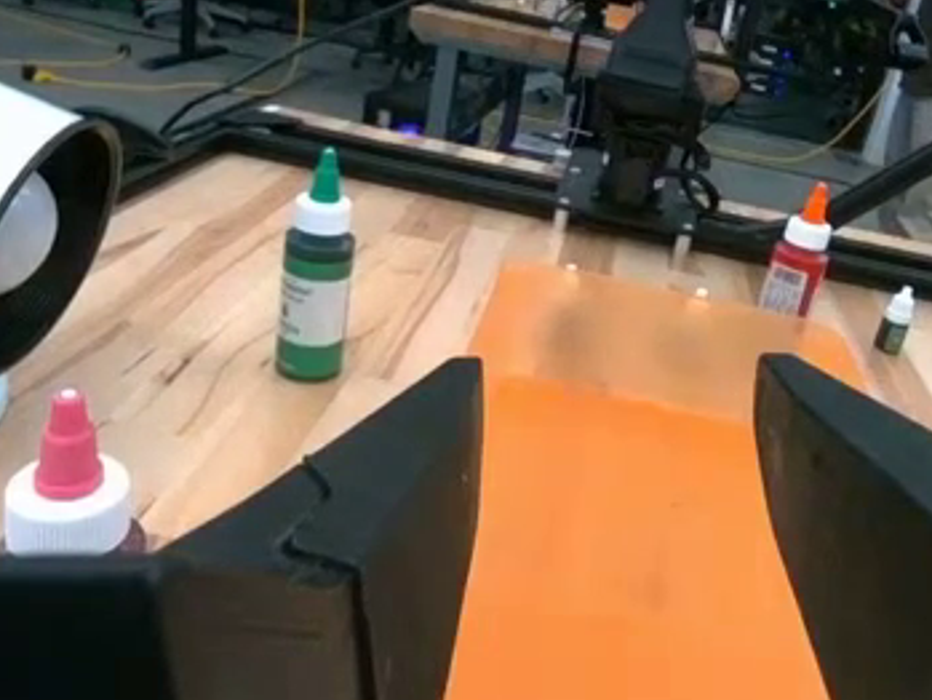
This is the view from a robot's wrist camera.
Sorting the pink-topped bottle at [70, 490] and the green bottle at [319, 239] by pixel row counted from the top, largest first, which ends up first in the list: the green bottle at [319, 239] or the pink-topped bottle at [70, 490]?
the pink-topped bottle
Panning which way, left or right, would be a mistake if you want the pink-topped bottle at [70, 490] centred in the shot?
right
